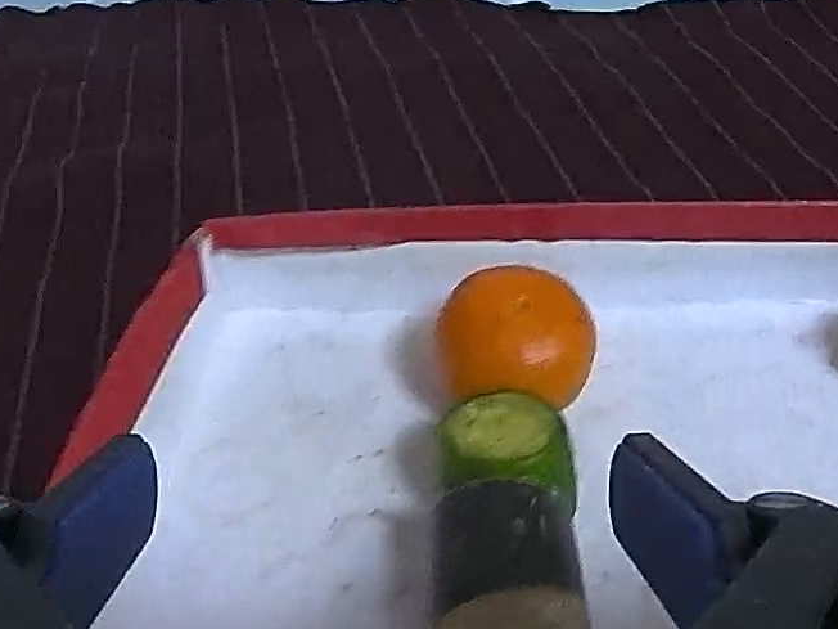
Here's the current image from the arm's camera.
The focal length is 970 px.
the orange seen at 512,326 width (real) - 1.7 in.
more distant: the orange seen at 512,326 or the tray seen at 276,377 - The tray.
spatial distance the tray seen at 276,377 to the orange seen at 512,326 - 3.0 in.
